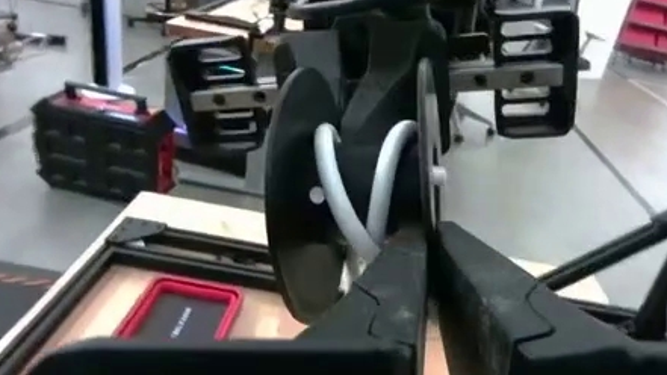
Q: Range to the spot at column 68, row 216 (metres)?
A: 2.1 m.
Q: From where the camera is, is the spot at column 12, row 61 the more distant one compared to the spot at column 233, row 49? Answer yes or no.
A: Yes.
Q: Report the depth value at the spot at column 518, row 226. In metres, please.
A: 2.6 m.
Q: Between the spot at column 233, row 49 and the spot at column 68, row 216, what's the distance (metres)?
A: 2.2 m.
Q: The spot at column 112, row 144 vs the spot at column 333, row 147, which is nearer the lens?
A: The spot at column 333, row 147.
